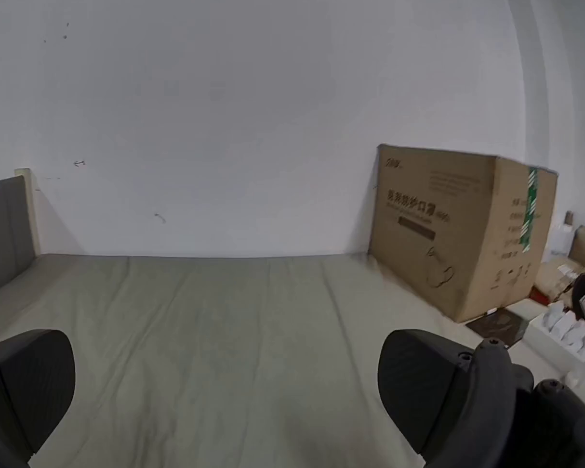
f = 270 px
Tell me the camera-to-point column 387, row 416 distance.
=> 17.6 in
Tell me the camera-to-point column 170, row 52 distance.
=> 31.5 in
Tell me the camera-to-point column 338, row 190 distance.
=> 46.2 in
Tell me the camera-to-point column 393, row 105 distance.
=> 44.3 in
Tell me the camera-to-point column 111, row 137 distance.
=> 32.9 in
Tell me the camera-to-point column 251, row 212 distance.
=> 43.0 in
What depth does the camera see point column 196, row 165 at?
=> 38.2 in
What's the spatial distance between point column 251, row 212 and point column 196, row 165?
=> 11.4 in
